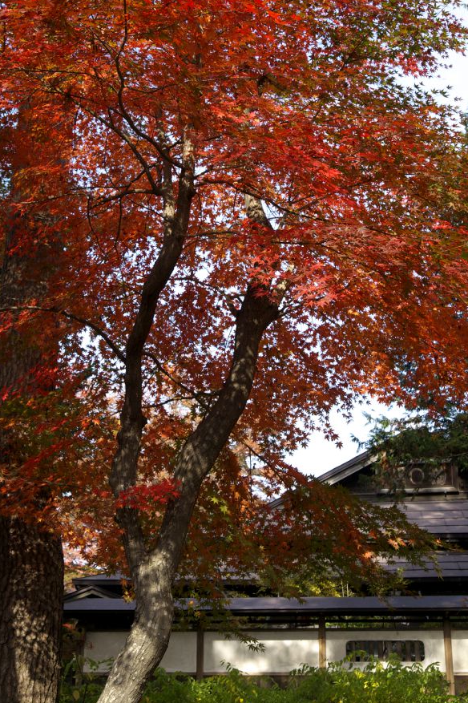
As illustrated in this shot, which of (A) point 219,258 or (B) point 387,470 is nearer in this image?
(A) point 219,258

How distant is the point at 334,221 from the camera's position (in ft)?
24.2

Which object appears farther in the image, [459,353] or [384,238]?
[459,353]

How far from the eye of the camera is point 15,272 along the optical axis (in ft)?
32.3

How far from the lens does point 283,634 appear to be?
12.1 m

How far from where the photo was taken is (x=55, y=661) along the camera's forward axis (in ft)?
28.7

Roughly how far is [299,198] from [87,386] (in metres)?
3.28

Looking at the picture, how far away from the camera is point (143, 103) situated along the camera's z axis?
24.7 ft

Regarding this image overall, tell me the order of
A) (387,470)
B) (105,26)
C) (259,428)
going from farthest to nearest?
(387,470) → (259,428) → (105,26)

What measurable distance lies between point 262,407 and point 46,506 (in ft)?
9.30

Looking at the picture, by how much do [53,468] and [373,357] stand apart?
4141mm

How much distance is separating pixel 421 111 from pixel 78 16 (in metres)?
4.18

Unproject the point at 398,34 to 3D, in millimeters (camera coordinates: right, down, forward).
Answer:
(1763, -3385, 8830)

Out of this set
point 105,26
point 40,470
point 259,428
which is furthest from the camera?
point 259,428

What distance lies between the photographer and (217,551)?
9070 millimetres

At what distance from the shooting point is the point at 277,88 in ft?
27.0

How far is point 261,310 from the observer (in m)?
8.77

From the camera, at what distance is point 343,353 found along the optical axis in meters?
10.1

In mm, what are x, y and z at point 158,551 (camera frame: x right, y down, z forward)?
(-660, 1742, 7470)

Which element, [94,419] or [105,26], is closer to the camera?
[105,26]

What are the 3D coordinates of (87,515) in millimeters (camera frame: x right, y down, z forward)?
(-1669, 1861, 9761)

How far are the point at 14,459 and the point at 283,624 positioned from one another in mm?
5695

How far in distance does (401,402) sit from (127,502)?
6.68 meters
